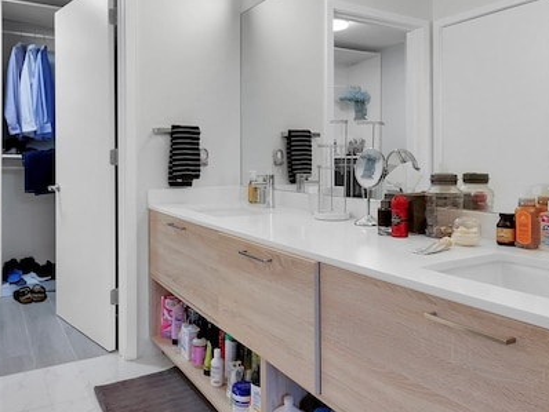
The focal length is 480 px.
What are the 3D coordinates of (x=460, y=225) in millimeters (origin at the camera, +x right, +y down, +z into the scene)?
(559, 55, 1483)

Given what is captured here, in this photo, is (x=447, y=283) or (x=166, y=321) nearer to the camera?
(x=447, y=283)

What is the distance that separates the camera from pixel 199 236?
194 centimetres

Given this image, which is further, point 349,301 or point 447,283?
point 349,301

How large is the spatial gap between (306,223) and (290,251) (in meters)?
0.51

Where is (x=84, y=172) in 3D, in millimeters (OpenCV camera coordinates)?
(-1118, -196, 2738)

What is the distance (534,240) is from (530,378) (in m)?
0.62

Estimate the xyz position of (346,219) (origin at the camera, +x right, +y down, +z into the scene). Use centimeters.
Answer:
(30, 5, 200)

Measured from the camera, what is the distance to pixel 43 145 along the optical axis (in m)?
4.05

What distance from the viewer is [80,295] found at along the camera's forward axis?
2.86 m

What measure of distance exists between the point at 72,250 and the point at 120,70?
46.7 inches

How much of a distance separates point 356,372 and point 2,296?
3.27 m

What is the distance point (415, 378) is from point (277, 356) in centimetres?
53

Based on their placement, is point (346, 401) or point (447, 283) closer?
point (447, 283)

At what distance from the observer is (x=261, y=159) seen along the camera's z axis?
2.61 meters

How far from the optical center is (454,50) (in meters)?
1.58

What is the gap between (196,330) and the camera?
7.35ft

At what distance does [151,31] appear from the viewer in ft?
7.98

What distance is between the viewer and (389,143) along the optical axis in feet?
6.07

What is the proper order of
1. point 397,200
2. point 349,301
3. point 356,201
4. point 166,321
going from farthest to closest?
1. point 166,321
2. point 356,201
3. point 397,200
4. point 349,301

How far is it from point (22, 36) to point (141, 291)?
9.28ft

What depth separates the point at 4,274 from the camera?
3.92 meters

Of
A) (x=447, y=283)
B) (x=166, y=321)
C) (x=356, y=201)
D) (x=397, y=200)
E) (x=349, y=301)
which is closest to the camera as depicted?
(x=447, y=283)
